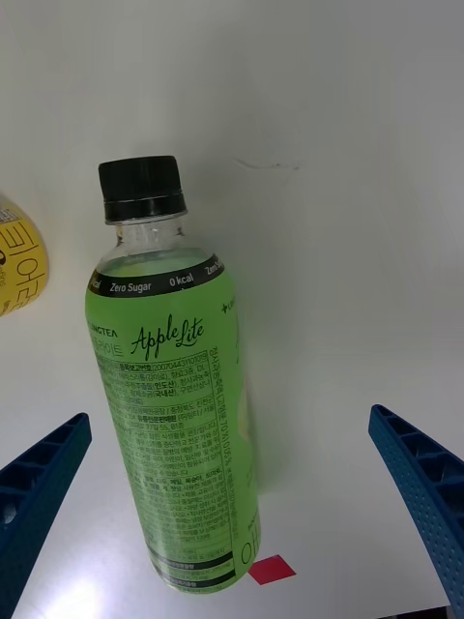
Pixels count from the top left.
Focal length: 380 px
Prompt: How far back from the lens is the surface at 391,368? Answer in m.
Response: Roughly 0.17 metres.

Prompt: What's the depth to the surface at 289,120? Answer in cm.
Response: Estimated at 15 centimetres.

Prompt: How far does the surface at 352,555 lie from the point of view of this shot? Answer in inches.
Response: Around 9 inches.

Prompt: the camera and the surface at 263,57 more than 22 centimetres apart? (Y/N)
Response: N.

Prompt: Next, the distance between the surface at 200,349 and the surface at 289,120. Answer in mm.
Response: Approximately 97 millimetres.

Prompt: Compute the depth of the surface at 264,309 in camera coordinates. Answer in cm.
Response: Approximately 18 centimetres.

